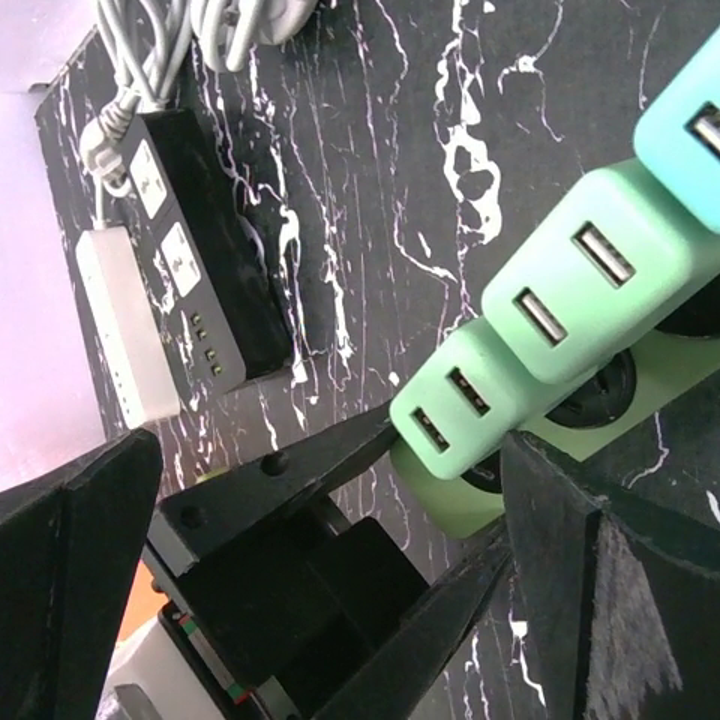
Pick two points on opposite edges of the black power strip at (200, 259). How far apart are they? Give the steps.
Actual size: about 15.8 cm
Opposite edges: (156, 112), (239, 385)
Size in the image = sqrt((239 - 156)^2 + (385 - 112)^2) = 285 px
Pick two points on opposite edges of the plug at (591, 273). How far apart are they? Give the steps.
Actual size: about 4.1 cm
Opposite edges: (506, 342), (679, 203)
Size in the image = sqrt((679 - 506)^2 + (342 - 203)^2) = 222 px
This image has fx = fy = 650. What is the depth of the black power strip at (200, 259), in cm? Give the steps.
Distance = focal length * actual size / size in the image = 650 * 15.8 / 285 = 36.0 cm
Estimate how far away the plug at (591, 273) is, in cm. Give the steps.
Distance = focal length * actual size / size in the image = 650 * 4.1 / 222 = 12.0 cm
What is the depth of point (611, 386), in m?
0.184
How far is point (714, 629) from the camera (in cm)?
6.1
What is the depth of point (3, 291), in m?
0.677
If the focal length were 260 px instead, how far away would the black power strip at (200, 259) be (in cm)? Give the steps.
Distance = focal length * actual size / size in the image = 260 * 15.8 / 285 = 14.4 cm
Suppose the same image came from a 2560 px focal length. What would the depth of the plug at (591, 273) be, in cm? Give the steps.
Distance = focal length * actual size / size in the image = 2560 * 4.1 / 222 = 47.3 cm
